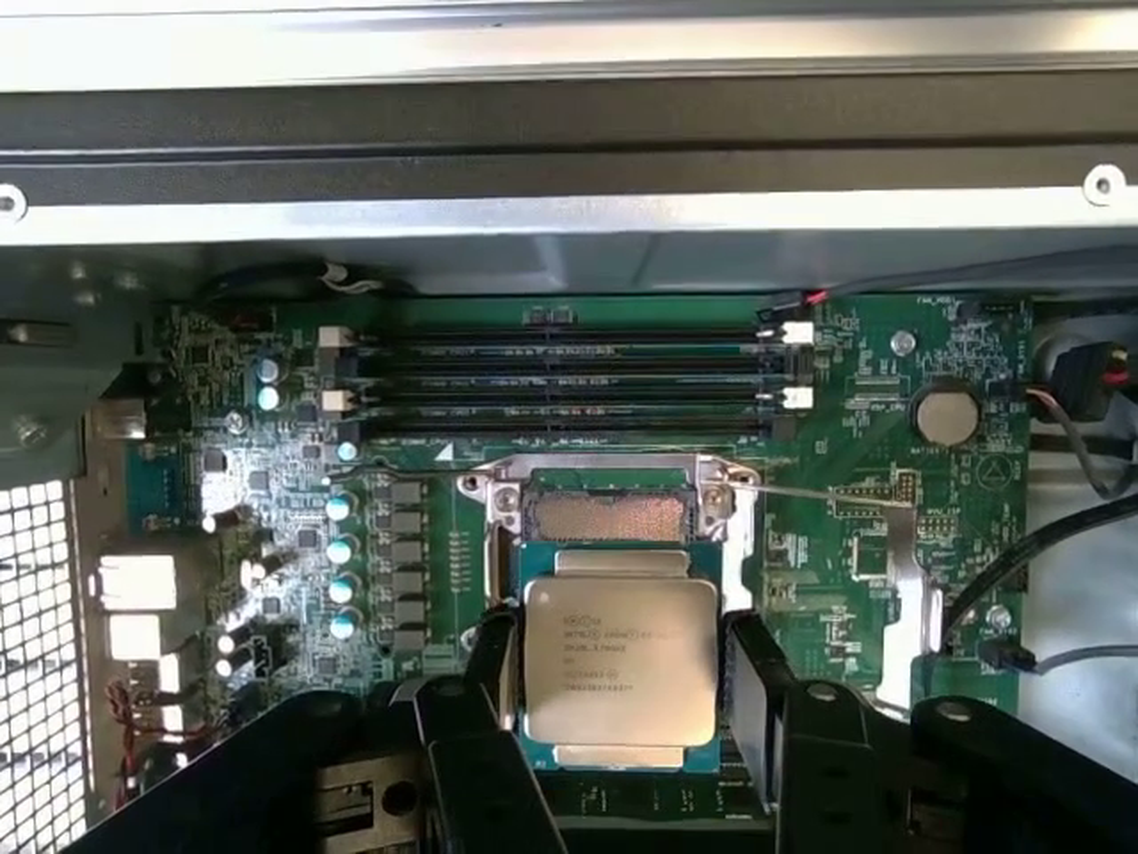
Prompt: In a Cartesian frame with y pointing up over the image, would subtracting the y of the cpu from the y of the socket give a negative or positive number? Answer in JSON.
Response: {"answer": "positive"}

Prompt: Viewed upside down, would the socket look lower in the photo than the cpu? Answer in JSON.
Response: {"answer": "yes"}

